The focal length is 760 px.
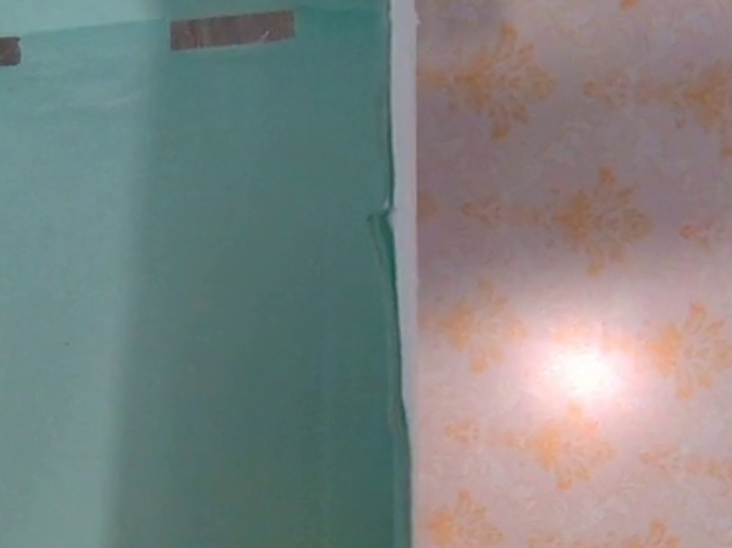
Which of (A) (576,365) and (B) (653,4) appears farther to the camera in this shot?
(A) (576,365)

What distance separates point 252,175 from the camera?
0.116 metres

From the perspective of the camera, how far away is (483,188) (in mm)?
442

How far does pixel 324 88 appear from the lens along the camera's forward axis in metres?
0.119

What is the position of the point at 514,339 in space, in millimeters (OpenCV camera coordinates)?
(90, 40, 456)

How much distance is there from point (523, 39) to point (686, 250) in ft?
0.486

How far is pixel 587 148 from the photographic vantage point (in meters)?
0.423

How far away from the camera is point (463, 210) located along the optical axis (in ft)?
1.468

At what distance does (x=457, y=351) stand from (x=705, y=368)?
5.79 inches

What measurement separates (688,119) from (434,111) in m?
0.139

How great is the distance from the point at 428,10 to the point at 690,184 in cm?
17.3

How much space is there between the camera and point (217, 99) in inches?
4.73

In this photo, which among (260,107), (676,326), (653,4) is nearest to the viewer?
(260,107)

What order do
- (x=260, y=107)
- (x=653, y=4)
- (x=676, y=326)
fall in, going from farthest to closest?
(x=676, y=326) > (x=653, y=4) > (x=260, y=107)

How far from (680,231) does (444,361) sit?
159mm

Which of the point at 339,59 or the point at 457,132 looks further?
the point at 457,132

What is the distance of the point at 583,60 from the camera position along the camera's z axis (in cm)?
41.4

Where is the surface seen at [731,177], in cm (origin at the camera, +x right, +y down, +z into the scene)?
(19.9, -5.3, 40.6)

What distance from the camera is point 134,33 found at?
12.5 centimetres

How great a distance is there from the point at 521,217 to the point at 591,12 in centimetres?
11.5

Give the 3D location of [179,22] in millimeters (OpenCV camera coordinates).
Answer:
(-29, -39, 124)

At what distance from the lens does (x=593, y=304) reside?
17.32 inches

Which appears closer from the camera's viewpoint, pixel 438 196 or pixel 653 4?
pixel 653 4
